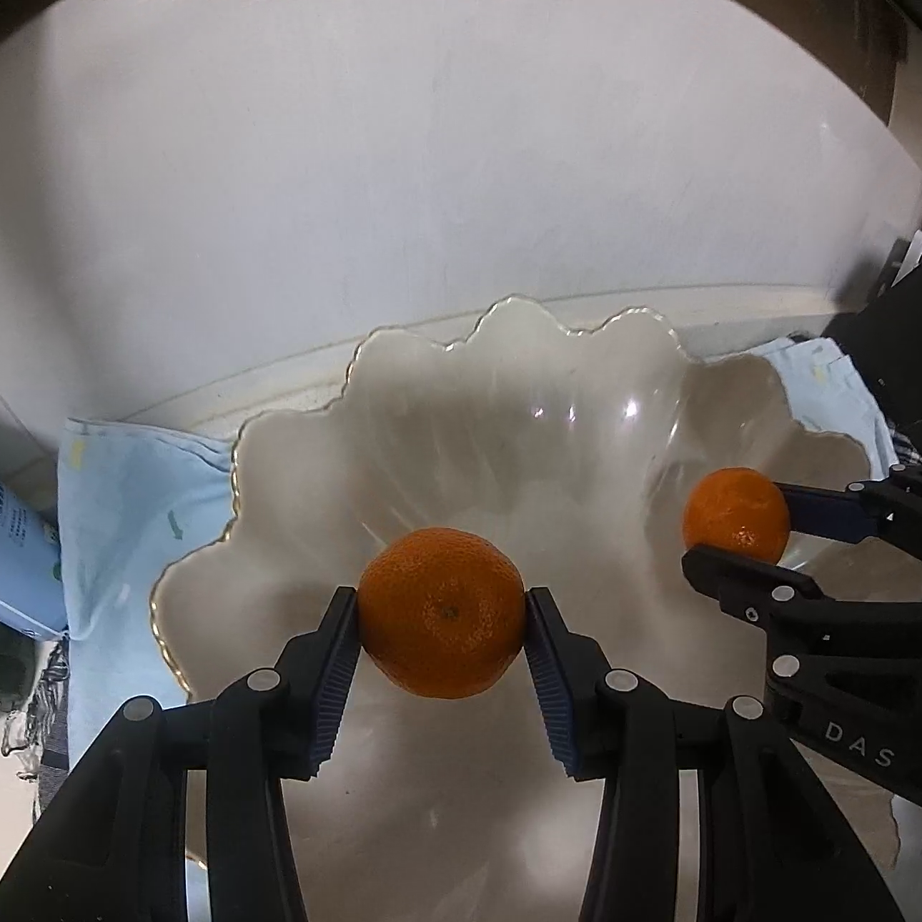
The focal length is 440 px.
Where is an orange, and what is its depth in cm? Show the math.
Pixel: (440, 598)
Edge pixels: (359, 613), (524, 613)
Span in the image = 524 - 359 = 165 px
Real span ~ 4.0 cm
Distance from the camera = focal length * real span / span in the image = 440 * 4.0 / 165 = 10.7 cm
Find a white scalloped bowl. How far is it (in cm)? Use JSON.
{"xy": [547, 440], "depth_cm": 19.1}
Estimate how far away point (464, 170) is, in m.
0.133
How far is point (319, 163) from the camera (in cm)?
11.4
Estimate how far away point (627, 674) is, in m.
0.074
